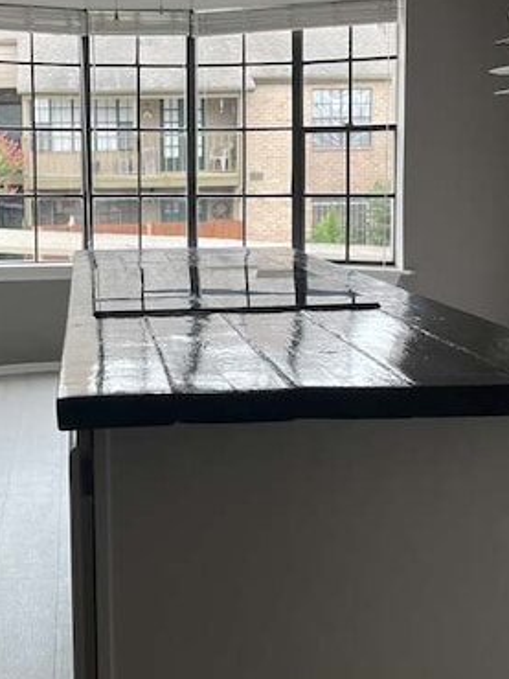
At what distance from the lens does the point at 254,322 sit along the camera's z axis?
2.09 m

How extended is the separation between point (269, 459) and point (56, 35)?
5179 mm

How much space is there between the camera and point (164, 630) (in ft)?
4.93

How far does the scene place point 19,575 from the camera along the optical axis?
3.22m

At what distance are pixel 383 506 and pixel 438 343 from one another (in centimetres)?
37

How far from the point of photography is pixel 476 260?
6152 millimetres

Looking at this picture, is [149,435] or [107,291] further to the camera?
[107,291]

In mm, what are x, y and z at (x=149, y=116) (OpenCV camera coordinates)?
(-633, -1349, 6378)

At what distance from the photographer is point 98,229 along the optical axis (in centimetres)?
642

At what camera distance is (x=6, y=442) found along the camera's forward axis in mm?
4680

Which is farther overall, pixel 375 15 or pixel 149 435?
pixel 375 15

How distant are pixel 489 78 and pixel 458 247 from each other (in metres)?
0.95

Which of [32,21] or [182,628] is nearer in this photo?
[182,628]

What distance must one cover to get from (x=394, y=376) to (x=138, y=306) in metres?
0.89

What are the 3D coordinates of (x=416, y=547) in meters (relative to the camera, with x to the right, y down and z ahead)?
(0.22, 0.29, 1.55)

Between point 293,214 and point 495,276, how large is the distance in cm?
122

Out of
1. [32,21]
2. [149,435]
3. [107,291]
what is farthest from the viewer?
[32,21]

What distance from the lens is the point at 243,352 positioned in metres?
1.74

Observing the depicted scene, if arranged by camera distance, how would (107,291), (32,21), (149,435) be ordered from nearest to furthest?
1. (149,435)
2. (107,291)
3. (32,21)

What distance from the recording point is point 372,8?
240 inches

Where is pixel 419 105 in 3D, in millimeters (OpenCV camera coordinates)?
(913, -1301, 5986)

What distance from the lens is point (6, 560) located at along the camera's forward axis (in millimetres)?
3331

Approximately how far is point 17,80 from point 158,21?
3.00 feet
